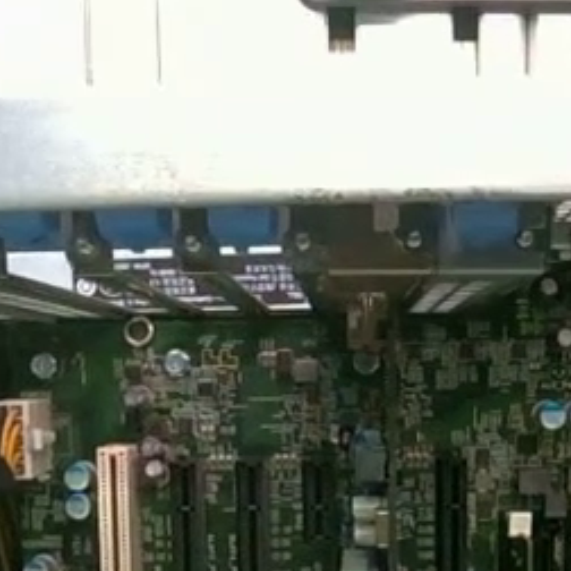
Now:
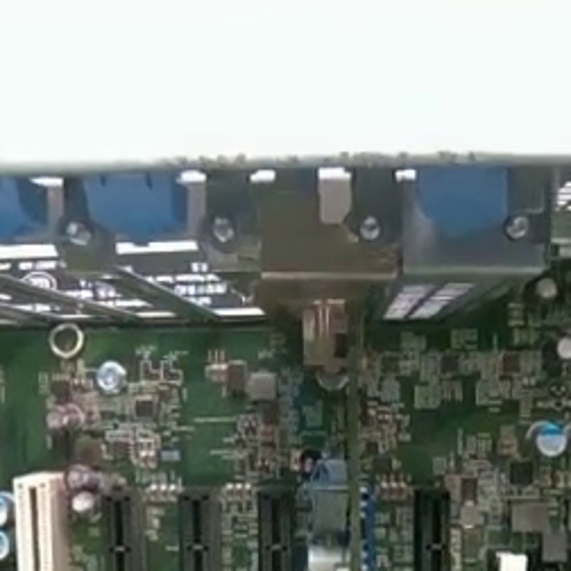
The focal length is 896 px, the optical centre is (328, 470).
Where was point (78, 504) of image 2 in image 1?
[150, 470]
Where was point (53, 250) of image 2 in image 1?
[170, 253]
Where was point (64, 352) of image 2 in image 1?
[136, 341]
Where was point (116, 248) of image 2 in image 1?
[219, 251]
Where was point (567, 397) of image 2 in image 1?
[567, 379]
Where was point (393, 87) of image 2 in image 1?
[442, 147]
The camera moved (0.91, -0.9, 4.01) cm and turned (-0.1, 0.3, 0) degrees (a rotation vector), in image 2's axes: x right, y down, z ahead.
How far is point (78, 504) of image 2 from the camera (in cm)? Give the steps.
Match in image 1: (150, 470)
Lens distortion: small
With the camera's turn undone = (150, 470) rotated by (0.1, -0.3, 0) degrees = (145, 468)
Disparity in x = 145 - 78 = 67 px
Pixels from centre = 145 - 328 = -183 px
Depth = (focal length · move right - pixels from centre · move ahead) / disparity = (896 · 0.91 - (-183) · 4.01) / 67 = (815.36 - (-733.83)) / 67 = 1549.19 / 67 = 23.1 cm
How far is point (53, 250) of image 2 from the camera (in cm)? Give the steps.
Match in image 1: (170, 253)
Lens distortion: small
With the camera's turn undone = (170, 253) rotated by (0.1, -0.3, 0) degrees = (165, 251)
Disparity in x = 165 - 53 = 112 px
Pixels from centre = 165 - 328 = -163 px
Depth = (focal length · move right - pixels from centre · move ahead) / disparity = (896 · 0.91 - (-163) · 4.01) / 112 = (815.36 - (-653.63)) / 112 = 1468.99 / 112 = 13.1 cm
